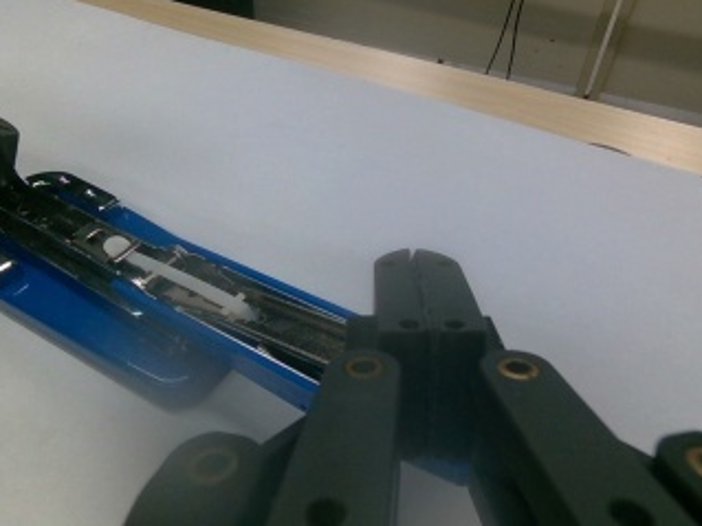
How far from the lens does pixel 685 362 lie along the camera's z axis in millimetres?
155

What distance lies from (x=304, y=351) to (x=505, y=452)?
0.06 m

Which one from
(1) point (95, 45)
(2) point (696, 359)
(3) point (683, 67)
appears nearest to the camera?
(2) point (696, 359)

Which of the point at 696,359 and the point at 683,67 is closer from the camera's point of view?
the point at 696,359

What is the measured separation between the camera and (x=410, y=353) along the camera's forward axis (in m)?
0.08

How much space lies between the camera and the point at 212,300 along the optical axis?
13.6cm

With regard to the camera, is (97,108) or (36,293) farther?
(97,108)

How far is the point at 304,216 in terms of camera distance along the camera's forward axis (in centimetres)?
21.3

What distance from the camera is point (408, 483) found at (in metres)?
0.13

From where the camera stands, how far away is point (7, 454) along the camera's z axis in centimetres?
13.9

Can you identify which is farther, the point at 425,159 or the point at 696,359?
the point at 425,159

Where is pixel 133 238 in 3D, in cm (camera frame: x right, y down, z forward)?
(-7.0, -0.8, 15.6)

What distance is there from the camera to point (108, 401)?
0.15 metres

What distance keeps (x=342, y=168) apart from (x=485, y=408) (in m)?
0.19

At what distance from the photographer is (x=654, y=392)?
147 millimetres

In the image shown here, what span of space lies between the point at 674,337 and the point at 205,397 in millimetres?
159

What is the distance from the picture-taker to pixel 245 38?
1.385ft

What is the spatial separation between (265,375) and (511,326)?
0.295 ft

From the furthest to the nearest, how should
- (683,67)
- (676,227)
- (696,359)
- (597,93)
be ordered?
1. (597,93)
2. (683,67)
3. (676,227)
4. (696,359)

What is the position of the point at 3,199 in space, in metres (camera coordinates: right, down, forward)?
(-0.131, -0.024, 0.185)

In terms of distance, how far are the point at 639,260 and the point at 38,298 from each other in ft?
0.74

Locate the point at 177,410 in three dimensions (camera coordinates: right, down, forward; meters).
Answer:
(-0.053, 0.045, 0.147)

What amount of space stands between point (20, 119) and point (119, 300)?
0.20 metres
